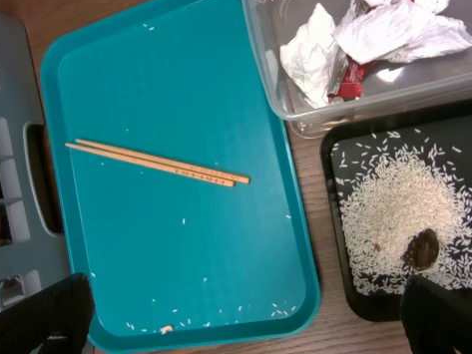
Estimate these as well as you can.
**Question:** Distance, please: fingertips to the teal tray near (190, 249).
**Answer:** 30.3 centimeters

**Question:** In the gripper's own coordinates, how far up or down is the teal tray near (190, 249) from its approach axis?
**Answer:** down 17.2 centimeters

